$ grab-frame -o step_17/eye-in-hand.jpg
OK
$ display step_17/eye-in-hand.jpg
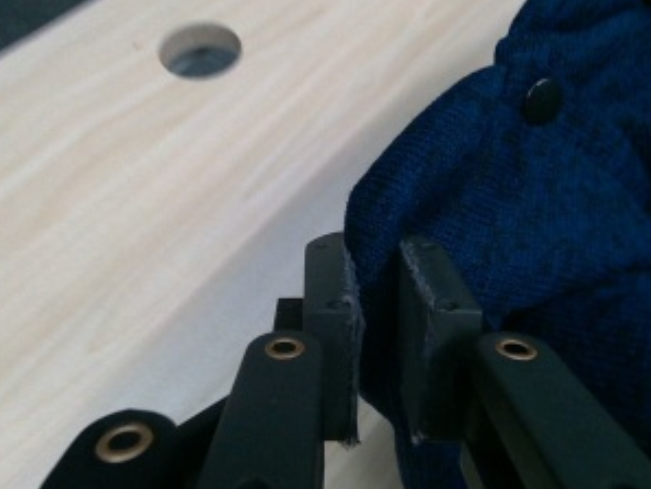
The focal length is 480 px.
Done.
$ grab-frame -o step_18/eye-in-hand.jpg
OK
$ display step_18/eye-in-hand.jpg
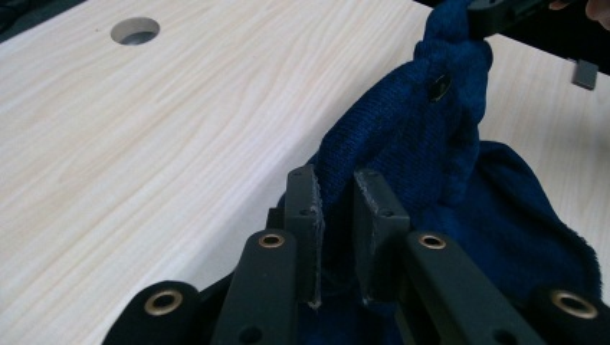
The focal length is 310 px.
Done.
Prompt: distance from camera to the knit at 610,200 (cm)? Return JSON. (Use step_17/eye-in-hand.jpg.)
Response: {"estimate_cm": 12.3}

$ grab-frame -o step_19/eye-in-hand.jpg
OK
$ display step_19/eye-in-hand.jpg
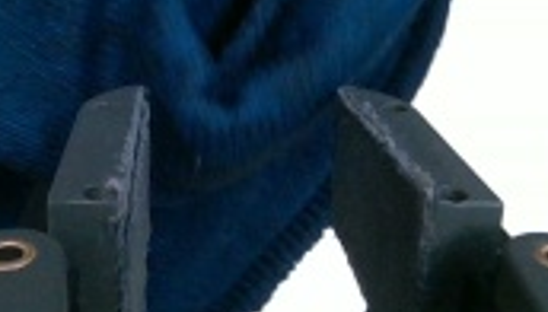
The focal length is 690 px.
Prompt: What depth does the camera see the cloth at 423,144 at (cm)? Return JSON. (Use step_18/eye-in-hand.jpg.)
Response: {"estimate_cm": 15.9}

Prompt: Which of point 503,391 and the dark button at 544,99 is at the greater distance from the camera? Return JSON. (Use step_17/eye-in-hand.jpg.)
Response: {"estimate": "dark button at 544,99"}

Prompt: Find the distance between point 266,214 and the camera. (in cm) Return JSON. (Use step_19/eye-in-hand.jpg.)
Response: {"estimate_cm": 16.3}

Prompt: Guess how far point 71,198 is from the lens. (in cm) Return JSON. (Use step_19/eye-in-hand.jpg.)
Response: {"estimate_cm": 7.3}

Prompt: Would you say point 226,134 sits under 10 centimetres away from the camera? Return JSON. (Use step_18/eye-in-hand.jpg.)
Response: {"estimate": false}

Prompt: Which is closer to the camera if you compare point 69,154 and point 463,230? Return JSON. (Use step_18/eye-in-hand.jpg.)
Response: {"estimate": "point 463,230"}

